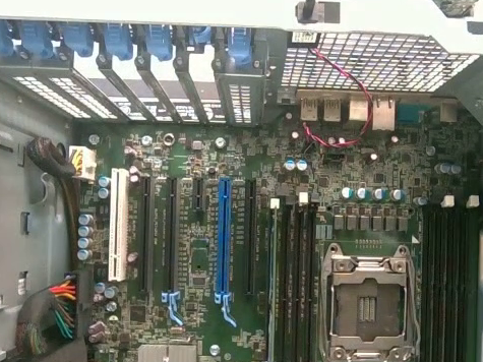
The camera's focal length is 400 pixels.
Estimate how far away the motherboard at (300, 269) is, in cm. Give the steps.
Actual span ≈ 30.5 cm
Opposite edges: (95, 269), (472, 269)
Span in pixels = 472 - 95 = 377 px
Depth = focal length * actual span / span in pixels = 400 * 30.5 / 377 = 32.4 cm
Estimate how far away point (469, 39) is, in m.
0.191
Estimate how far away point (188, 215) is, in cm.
32.3
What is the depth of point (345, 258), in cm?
32.2
